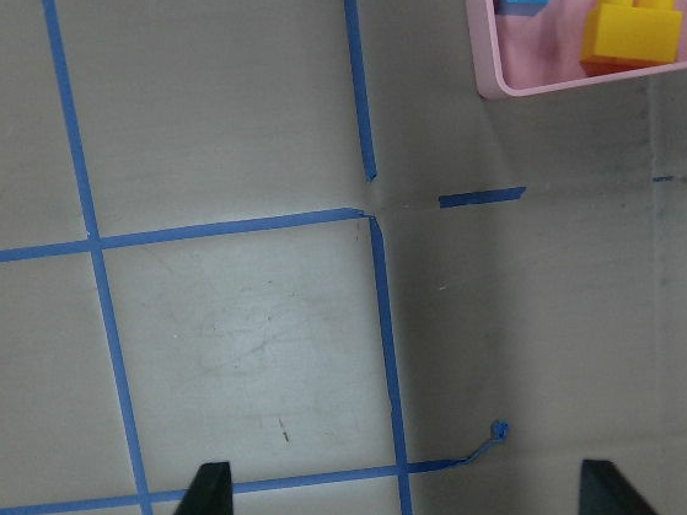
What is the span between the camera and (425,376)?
0.507 m

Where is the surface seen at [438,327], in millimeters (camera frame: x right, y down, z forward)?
(83, 62, 499)

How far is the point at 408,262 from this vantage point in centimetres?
49.0

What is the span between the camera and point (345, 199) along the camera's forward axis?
0.483 meters

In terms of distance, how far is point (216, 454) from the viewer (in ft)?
1.717

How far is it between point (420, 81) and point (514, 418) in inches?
12.12

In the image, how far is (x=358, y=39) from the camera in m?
0.462

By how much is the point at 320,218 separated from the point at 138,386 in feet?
0.730

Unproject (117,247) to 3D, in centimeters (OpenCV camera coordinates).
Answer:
(-19.3, -0.8, 49.5)

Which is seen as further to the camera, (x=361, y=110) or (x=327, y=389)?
(x=327, y=389)

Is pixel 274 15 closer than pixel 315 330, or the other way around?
pixel 274 15

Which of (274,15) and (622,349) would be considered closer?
(274,15)

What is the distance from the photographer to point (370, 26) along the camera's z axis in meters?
0.460

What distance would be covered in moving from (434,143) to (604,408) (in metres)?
0.285

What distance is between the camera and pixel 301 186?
48.2 centimetres

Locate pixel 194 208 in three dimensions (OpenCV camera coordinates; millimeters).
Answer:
(-126, -42, 488)

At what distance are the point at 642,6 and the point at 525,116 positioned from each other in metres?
0.117

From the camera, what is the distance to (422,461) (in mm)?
520

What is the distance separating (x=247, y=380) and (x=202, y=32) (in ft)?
0.970

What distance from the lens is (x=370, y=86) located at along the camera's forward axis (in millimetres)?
468

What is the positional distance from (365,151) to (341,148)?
2.1 cm
